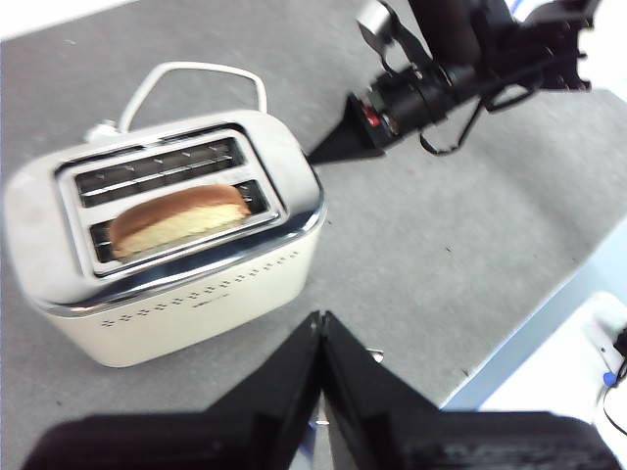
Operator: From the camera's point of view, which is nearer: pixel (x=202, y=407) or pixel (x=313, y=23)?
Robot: pixel (x=202, y=407)
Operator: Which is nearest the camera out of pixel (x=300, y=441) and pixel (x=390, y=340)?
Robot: pixel (x=300, y=441)
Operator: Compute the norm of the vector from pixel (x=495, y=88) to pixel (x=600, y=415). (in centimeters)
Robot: 39.0 centimeters
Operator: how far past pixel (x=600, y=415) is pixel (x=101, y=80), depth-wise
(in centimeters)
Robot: 12.1 centimeters
